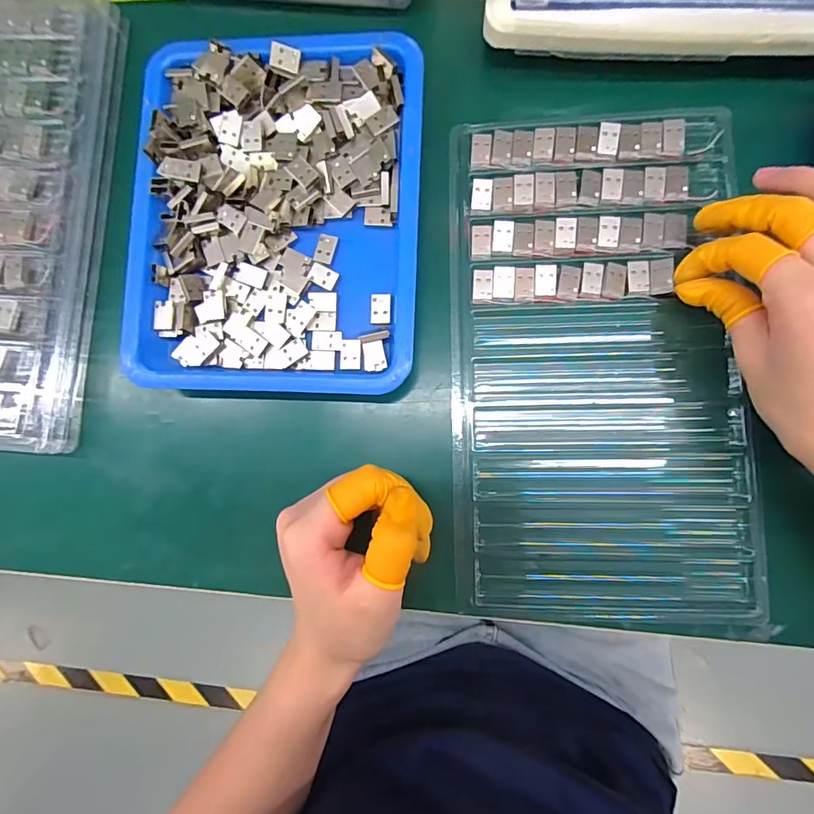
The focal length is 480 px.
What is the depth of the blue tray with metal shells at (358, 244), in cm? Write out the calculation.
Opposite edges: (283, 37), (283, 394)
Real size ≈ 21.7 cm
Size in the image = 394 - 37 = 357 px
Depth = focal length · real size / size in the image = 480 · 21.7 / 357 = 29.2 cm
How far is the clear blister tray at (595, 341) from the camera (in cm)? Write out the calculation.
Opposite edges: (578, 118), (619, 627)
Real size ≈ 29.8 cm
Size in the image = √((619 - 578)² + (627 - 118)²) = 511 px
Depth = focal length · real size / size in the image = 480 · 29.8 / 511 = 28.0 cm
